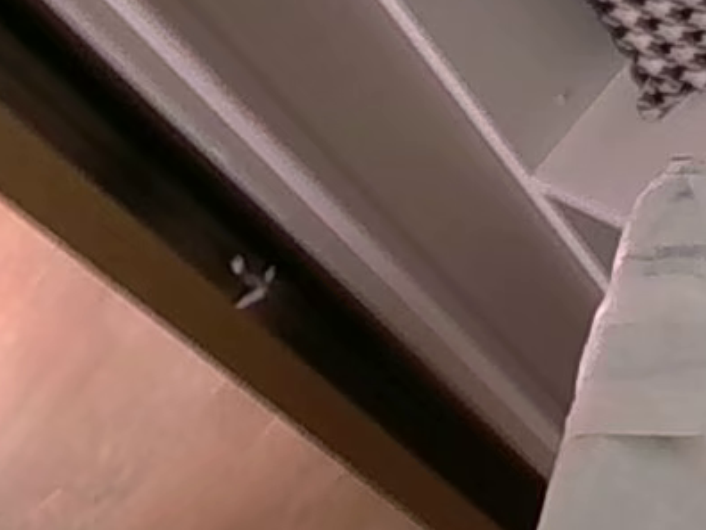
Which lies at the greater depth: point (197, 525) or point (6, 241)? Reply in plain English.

I'd go with point (6, 241).

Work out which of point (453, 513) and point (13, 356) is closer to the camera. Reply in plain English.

Point (453, 513) is the nearer one.

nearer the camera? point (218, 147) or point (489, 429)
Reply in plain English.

Closer: point (218, 147)

